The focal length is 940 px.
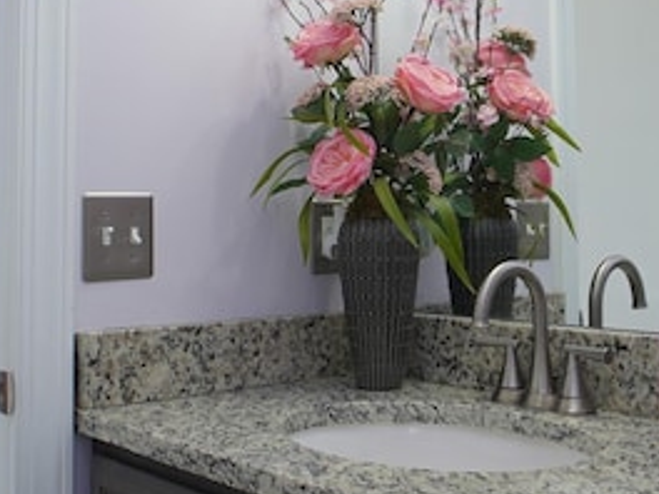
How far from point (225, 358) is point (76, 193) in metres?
0.36

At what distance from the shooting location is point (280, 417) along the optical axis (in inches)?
51.2

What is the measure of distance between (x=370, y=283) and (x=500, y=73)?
39 centimetres

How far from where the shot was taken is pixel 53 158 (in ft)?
4.26

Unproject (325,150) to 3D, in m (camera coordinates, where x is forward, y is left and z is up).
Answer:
(1.40, 0.01, 0.15)

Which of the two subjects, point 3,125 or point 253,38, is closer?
point 3,125

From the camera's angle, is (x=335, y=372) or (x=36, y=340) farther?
(x=335, y=372)

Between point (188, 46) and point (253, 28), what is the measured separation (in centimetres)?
14

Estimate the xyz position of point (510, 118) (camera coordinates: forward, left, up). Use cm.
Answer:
(146, -28, 20)

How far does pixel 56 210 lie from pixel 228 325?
340mm

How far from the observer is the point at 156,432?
3.91 ft

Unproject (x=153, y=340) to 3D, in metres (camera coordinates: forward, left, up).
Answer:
(1.40, 0.26, -0.14)

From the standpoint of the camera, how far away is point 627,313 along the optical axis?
1398 mm

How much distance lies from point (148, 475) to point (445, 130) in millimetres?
711

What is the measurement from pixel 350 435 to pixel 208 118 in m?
0.54

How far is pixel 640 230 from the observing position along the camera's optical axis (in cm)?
139

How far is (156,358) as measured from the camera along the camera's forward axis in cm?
140

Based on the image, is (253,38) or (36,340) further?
(253,38)

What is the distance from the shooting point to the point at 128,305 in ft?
4.57

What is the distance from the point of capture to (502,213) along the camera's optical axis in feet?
5.06

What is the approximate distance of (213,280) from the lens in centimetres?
150
